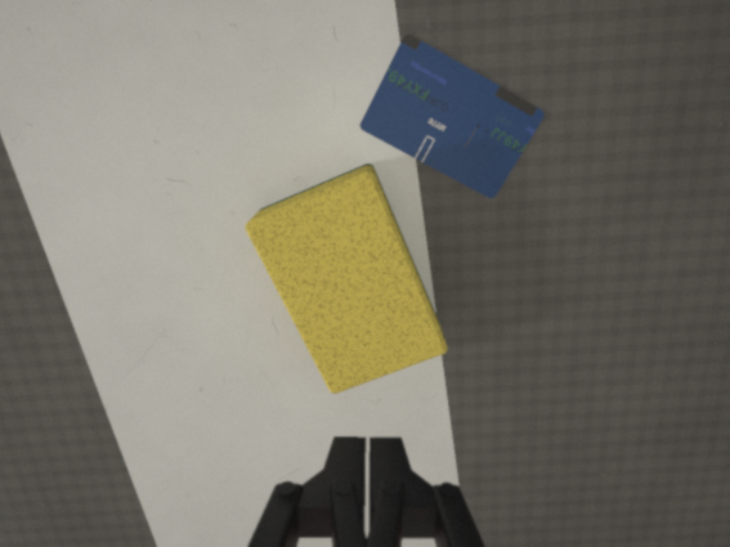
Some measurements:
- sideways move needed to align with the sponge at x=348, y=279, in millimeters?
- 11 mm to the left to line up with the sponge at x=348, y=279.
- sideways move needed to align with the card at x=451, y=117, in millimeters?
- 44 mm to the right to line up with the card at x=451, y=117.
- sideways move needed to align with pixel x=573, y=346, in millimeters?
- 128 mm to the right to line up with pixel x=573, y=346.
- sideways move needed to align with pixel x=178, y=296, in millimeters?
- 115 mm to the left to line up with pixel x=178, y=296.
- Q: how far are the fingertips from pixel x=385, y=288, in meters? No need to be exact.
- About 0.10 m.
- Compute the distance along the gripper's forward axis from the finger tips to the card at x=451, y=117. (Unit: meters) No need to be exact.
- Something like 0.13 m.
